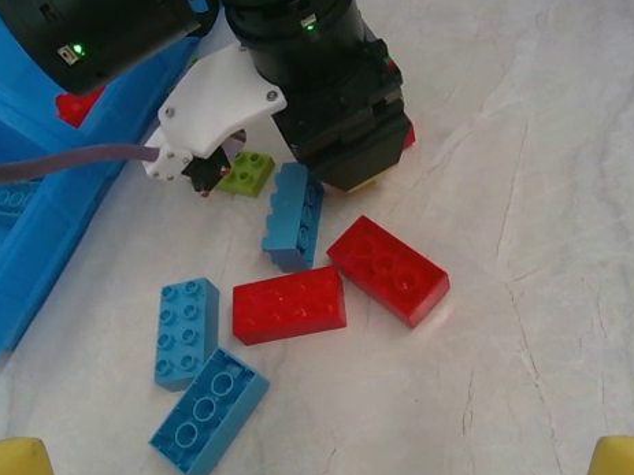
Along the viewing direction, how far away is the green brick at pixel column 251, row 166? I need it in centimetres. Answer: 37.9 cm
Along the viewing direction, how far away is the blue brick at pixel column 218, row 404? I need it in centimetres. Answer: 29.1 cm
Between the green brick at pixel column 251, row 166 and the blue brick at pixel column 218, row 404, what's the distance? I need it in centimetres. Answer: 17.0 cm
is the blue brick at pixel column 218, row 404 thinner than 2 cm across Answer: no
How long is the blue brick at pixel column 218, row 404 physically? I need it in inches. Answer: 2.5 in
